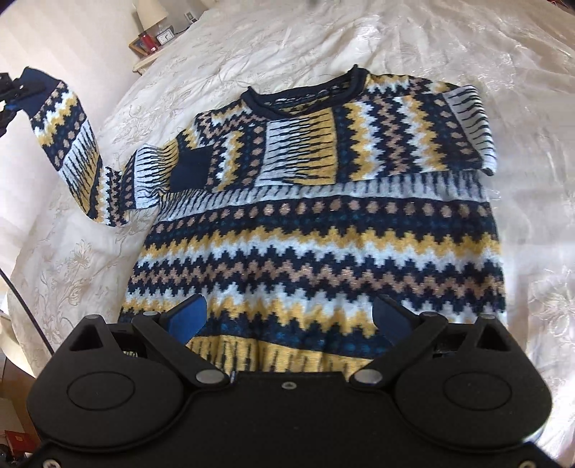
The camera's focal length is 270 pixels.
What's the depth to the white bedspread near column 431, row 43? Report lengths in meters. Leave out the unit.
0.330
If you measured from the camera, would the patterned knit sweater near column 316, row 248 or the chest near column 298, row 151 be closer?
patterned knit sweater
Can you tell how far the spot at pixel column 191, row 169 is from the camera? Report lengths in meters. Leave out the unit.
0.349
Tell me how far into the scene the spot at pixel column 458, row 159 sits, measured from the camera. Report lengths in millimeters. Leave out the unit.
213
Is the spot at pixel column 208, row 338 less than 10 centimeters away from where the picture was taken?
no
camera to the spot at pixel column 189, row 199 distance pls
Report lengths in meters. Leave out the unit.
0.327
